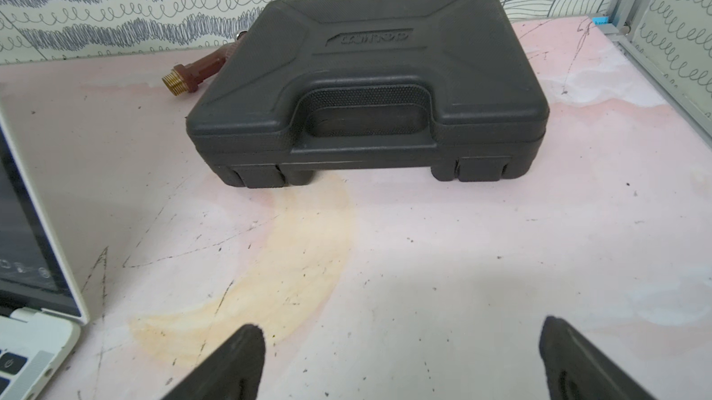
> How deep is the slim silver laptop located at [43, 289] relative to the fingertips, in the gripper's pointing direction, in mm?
Approximately 55 millimetres.
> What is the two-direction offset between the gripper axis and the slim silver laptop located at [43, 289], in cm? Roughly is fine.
Shift 20 centimetres left and 4 centimetres down.
